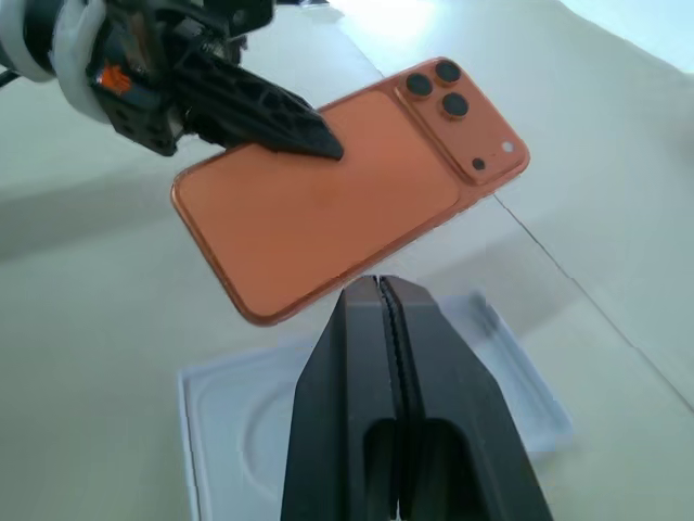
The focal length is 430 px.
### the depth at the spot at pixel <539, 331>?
10.1 in.

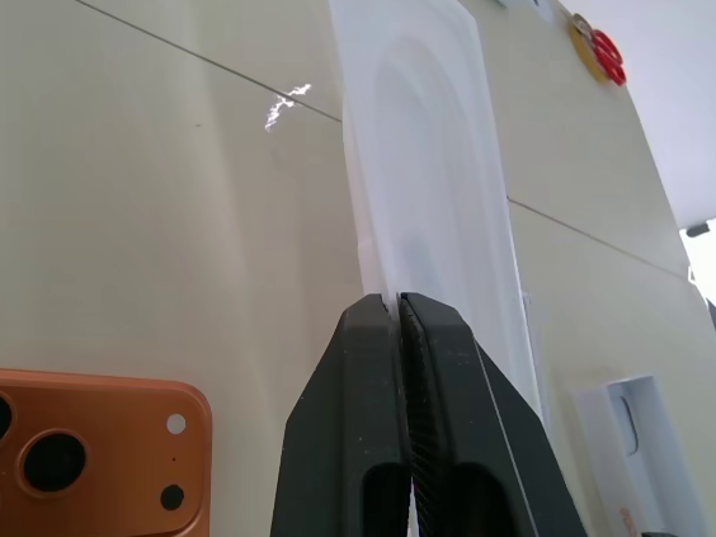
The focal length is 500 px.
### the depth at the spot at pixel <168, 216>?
7.1 in.

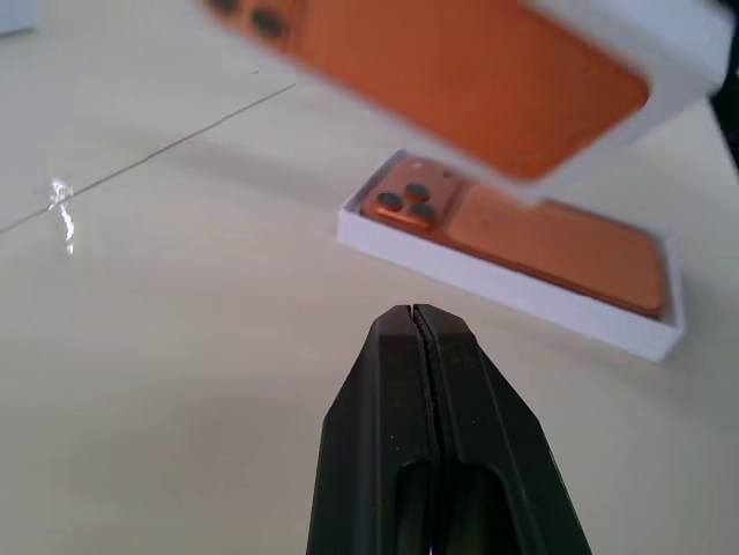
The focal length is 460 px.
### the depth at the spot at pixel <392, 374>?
2.7 in.

